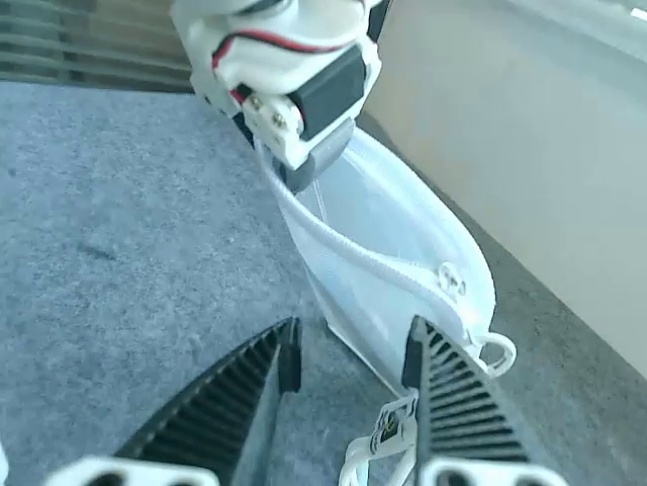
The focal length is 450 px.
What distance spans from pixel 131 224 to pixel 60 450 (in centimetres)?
19.6

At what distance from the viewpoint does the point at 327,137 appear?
0.176 metres

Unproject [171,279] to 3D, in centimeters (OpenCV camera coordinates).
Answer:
(-12.7, 2.8, 35.4)

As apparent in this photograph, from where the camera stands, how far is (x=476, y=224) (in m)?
0.600

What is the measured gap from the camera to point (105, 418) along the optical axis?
0.851ft

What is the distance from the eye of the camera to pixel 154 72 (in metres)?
0.634

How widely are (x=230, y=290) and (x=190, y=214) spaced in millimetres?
102

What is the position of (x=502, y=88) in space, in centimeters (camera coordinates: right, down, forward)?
(20.2, -18.6, 54.9)

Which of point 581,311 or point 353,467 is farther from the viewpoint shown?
point 581,311

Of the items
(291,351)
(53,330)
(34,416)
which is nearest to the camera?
(291,351)

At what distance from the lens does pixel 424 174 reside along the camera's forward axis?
0.672 meters

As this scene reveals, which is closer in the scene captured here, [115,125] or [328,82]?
[328,82]

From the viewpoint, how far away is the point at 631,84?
0.429 meters

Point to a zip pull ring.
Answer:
[495,354]

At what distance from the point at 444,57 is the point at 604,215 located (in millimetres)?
298

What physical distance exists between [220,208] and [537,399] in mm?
332

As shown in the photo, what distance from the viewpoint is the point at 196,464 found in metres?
0.078

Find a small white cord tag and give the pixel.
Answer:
(379, 446)

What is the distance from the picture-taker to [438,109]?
64.1cm
